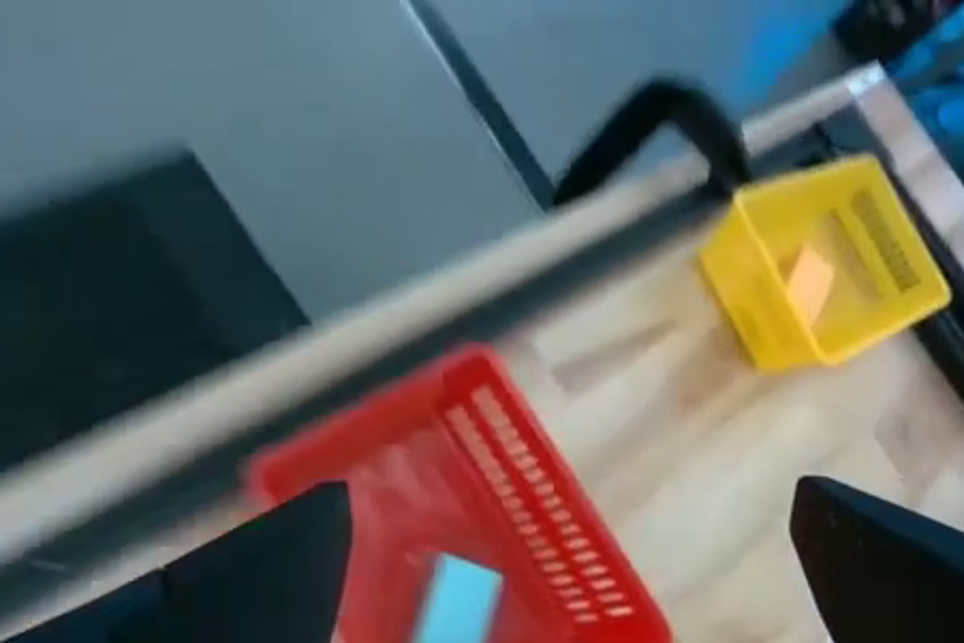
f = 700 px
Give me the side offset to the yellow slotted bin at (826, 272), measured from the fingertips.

Right by 198 mm.

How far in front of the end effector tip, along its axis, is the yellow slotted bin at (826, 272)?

About 359 mm.

